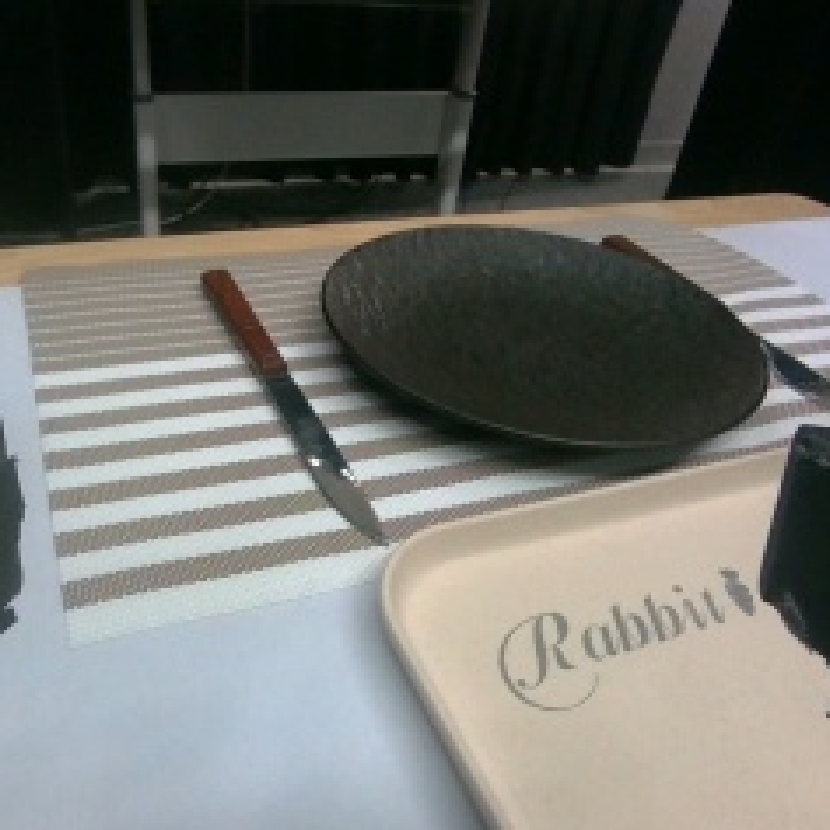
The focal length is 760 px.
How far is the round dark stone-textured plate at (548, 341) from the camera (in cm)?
33.7
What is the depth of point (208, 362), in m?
0.350
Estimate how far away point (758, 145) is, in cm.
143.6
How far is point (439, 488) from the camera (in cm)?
29.0
